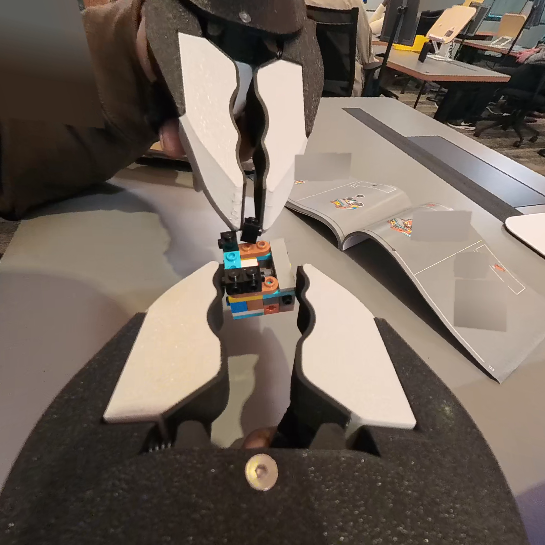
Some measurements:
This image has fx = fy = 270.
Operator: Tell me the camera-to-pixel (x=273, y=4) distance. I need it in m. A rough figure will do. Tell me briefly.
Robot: Pixel (x=273, y=4) sits about 0.15 m away.
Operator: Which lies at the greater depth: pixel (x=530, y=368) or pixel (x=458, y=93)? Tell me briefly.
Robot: The farther one is pixel (x=458, y=93).
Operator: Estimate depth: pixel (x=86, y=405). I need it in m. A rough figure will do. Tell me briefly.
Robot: 0.06 m or so.
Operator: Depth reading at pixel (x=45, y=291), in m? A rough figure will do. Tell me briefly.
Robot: 0.22 m.
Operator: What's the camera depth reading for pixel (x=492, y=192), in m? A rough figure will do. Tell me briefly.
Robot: It's about 0.42 m away.
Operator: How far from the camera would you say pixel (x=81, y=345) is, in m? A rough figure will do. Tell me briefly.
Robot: The depth is 0.19 m.
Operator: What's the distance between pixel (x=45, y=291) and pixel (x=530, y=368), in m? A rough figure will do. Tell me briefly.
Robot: Roughly 0.40 m in a straight line.
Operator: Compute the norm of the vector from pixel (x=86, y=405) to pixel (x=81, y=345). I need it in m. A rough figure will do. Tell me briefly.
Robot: ~0.16 m
